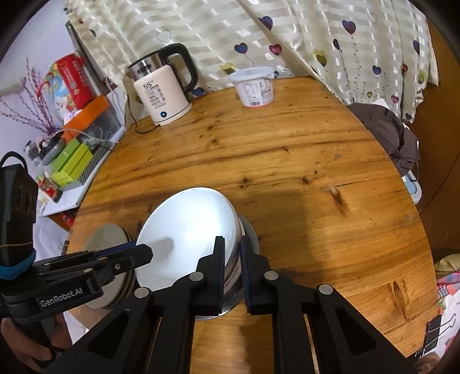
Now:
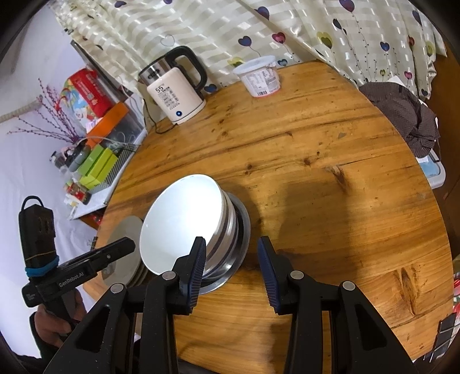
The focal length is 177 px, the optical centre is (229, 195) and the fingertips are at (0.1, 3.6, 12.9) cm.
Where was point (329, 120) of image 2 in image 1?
[325, 139]
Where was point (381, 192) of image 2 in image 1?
[374, 213]
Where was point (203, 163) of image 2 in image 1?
[191, 171]
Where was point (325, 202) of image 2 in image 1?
[325, 222]
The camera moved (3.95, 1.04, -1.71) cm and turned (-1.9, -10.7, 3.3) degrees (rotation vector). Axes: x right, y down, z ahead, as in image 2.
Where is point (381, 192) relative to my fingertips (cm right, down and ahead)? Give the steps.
In image 1: (374, 213)
Lens distortion: too large to triangulate
Depth by eye ~ 15.0 cm
Right of the camera ~ 17.7 cm
Down from the camera ~ -0.4 cm
Offset = (right, down, depth) - fingertips = (17.7, -0.4, 15.0) - (0.1, 3.6, 12.9) = (17.6, -4.0, 2.1) cm
If I closed now, would that point be between the fingertips? no
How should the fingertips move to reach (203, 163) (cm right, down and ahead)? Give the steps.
In image 1: (191, 171)
Lens distortion: small
Without the rotation = (191, 171) rotated by (1.9, 10.7, -3.3) degrees = (223, 167)
Parallax in x = 223 - 203 = 20 px
Pixels from centre = 223 - 229 = -6 px
Depth = (focal length * move right - pixels from centre * move ahead) / parallax = (177 * 3.95 - (-6) * (-1.71)) / 20 = (699.15 - 10.26) / 20 = 688.89 / 20 = 34.4 cm
Right of the camera = (x - centre x) * depth / focal length = (203 - 229) * 34.4 / 177 = -5.1 cm
Down from the camera = (y - centre y) * depth / focal length = (163 - 195) * 34.4 / 177 = -6.2 cm
Offset = (right, down, depth) - fingertips = (-5.1, -6.2, 34.4) - (0.1, 3.6, 12.9) = (-5.2, -9.8, 21.5) cm
If I closed now, would that point be between the fingertips? no
